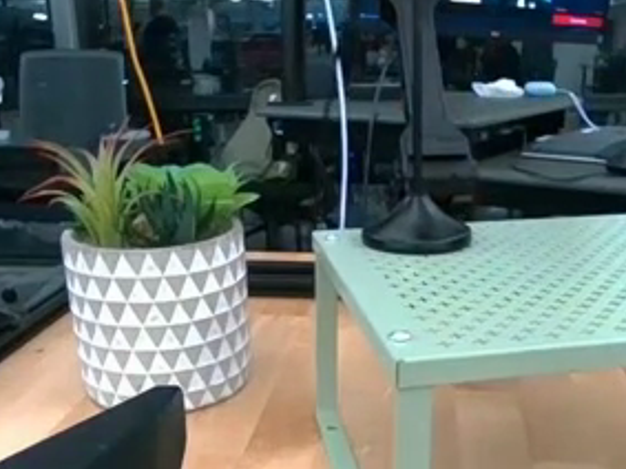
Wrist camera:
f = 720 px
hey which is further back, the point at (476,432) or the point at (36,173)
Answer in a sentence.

Ranking the point at (476,432) and the point at (36,173) by depth, the farther comes out as the point at (36,173).

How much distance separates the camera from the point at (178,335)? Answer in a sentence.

In camera coordinates, the point at (178,335) has a depth of 50.6 centimetres.

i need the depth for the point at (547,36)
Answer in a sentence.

The point at (547,36) appears at a camera distance of 137.4 centimetres.

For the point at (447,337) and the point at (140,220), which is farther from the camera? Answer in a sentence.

As for the point at (447,337) and the point at (140,220), the farther away is the point at (140,220).

